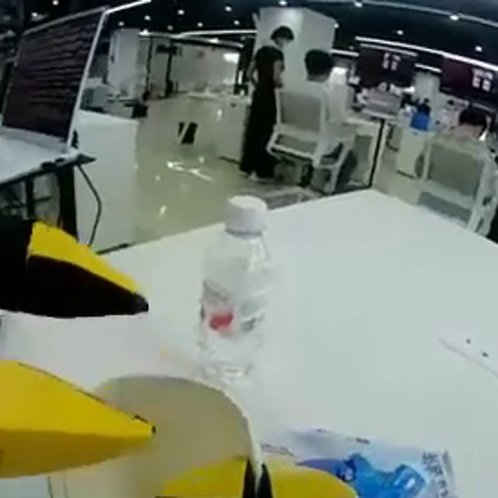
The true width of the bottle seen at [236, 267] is 5cm.
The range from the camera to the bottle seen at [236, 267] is 31cm.
